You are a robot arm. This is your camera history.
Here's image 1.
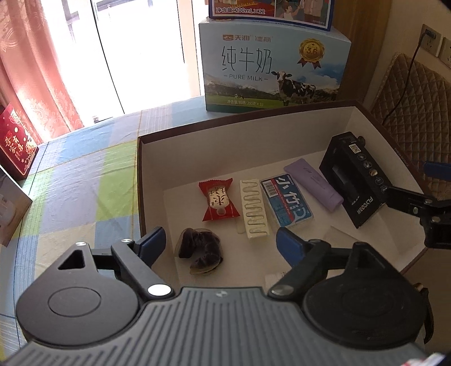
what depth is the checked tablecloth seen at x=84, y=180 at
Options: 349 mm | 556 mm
349 mm
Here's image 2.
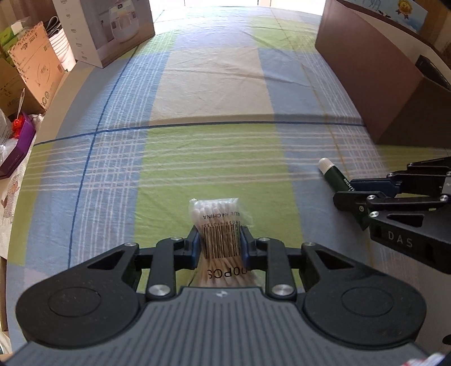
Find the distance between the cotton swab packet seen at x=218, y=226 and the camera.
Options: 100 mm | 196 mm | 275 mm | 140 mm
140 mm
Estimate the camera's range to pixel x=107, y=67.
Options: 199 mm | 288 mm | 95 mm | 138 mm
288 mm
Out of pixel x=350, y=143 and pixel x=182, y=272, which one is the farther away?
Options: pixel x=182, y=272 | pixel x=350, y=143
pixel x=350, y=143
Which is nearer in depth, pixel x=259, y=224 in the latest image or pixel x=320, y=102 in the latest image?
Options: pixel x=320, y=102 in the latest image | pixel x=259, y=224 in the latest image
pixel x=259, y=224 in the latest image
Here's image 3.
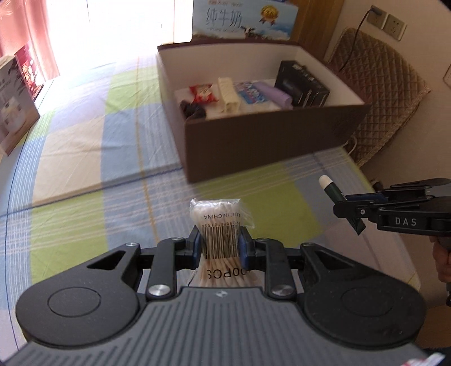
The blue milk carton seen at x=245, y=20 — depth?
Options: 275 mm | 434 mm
434 mm
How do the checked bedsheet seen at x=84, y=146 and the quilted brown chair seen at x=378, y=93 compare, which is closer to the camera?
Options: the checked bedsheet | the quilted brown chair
the checked bedsheet
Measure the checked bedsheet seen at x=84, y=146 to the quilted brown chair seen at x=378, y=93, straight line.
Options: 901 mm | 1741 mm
901 mm
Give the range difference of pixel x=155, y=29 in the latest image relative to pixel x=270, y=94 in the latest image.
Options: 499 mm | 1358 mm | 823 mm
823 mm
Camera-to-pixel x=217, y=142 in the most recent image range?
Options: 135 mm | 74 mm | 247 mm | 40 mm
247 mm
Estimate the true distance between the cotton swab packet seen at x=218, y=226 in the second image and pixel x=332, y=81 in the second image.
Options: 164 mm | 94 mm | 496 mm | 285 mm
285 mm
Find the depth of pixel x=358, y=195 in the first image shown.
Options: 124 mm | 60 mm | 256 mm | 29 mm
256 mm
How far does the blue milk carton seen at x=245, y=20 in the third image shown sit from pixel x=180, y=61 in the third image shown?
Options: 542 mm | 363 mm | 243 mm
243 mm
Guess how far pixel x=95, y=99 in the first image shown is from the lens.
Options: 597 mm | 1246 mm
1246 mm
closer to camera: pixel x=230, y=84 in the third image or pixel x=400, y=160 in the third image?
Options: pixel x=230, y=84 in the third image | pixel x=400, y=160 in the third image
pixel x=230, y=84 in the third image
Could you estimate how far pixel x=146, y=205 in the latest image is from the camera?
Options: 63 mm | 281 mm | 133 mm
281 mm
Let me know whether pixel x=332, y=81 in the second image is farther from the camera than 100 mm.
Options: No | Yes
Yes
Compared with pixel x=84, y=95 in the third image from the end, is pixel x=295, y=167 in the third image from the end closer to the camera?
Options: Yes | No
Yes
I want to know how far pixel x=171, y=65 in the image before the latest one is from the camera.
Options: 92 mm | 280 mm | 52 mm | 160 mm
280 mm
